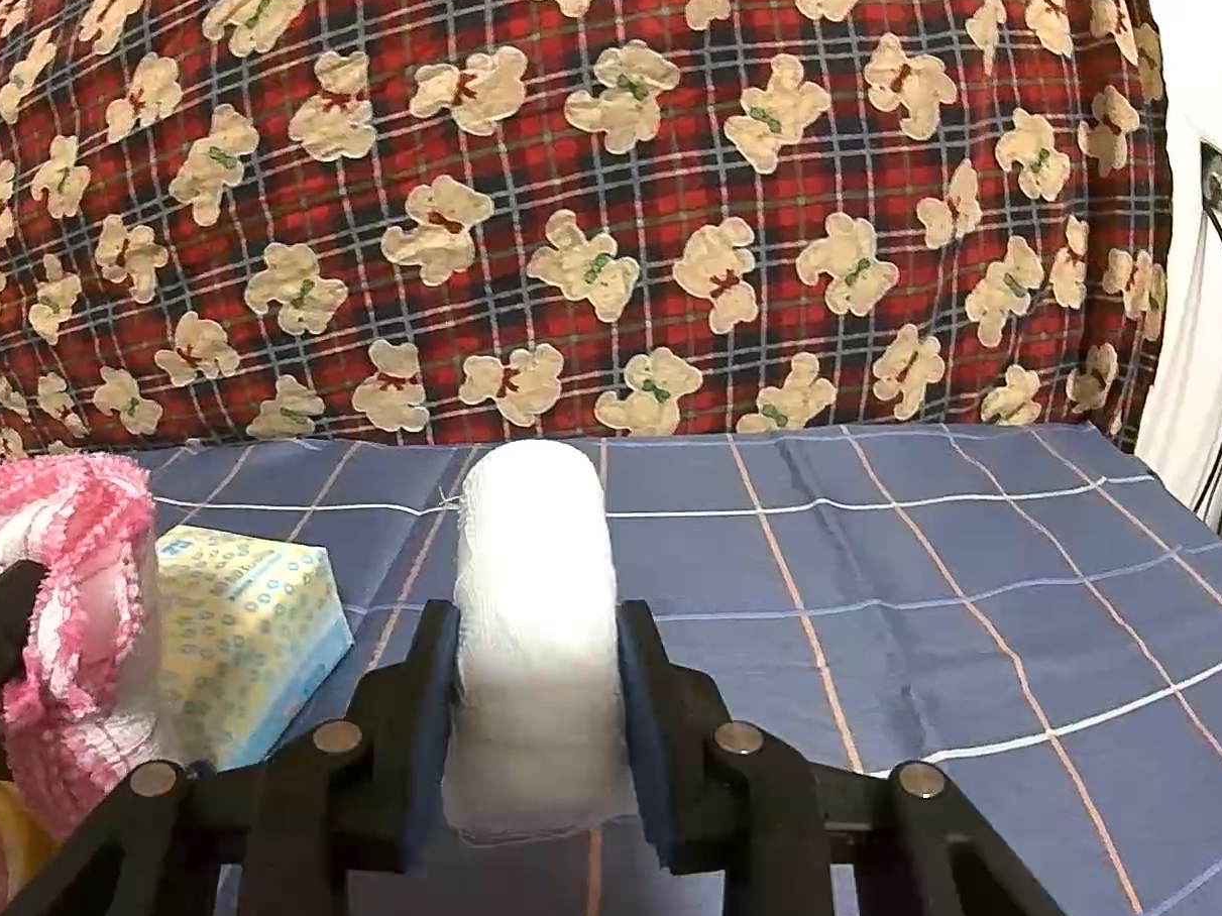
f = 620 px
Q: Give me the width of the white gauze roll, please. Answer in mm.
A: approx. 29 millimetres
